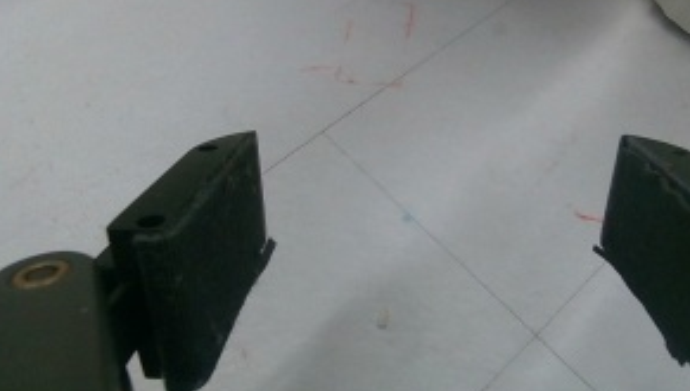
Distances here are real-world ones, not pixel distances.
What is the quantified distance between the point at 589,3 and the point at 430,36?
66 mm

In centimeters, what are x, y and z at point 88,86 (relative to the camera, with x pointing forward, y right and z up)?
(19.2, -8.9, 3.8)

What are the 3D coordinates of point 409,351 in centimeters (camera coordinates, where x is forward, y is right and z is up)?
(13.5, 1.7, -4.2)

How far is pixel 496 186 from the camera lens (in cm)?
15.8

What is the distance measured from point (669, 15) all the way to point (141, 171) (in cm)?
19.4

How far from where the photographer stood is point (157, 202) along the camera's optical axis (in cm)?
8.3

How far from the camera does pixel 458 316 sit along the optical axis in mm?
139

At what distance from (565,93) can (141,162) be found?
14.5cm

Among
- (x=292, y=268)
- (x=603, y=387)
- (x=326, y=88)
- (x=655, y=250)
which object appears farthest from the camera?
(x=326, y=88)

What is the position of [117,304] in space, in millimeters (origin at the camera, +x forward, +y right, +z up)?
(76, -32, -16)

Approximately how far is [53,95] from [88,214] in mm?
53

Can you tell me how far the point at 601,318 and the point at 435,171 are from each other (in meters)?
0.066

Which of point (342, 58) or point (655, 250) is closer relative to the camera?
point (655, 250)

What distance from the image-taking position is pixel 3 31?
209 millimetres

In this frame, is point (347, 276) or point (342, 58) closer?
point (347, 276)

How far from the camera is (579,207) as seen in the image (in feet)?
0.498

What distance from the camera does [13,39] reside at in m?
0.207

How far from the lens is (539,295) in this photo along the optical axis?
139mm

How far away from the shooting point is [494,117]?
172 mm

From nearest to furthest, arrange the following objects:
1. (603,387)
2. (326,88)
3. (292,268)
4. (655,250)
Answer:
(655,250), (603,387), (292,268), (326,88)

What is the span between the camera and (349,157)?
168mm

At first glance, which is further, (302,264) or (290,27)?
(290,27)

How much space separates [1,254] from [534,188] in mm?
161
